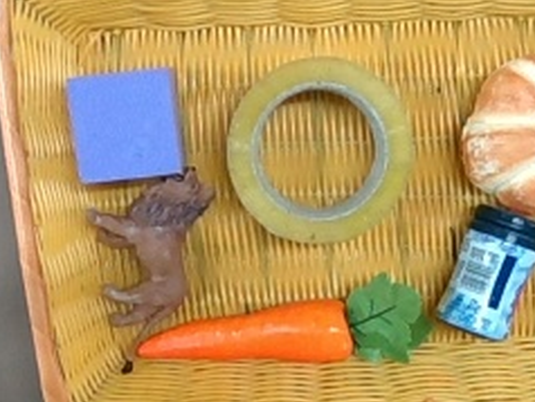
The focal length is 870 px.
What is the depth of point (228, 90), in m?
0.562
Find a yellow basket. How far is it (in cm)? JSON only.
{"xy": [423, 10], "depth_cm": 54.1}
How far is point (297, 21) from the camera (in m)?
0.550
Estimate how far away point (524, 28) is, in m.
0.550
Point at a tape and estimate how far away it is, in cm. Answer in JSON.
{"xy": [304, 223], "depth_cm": 53.1}
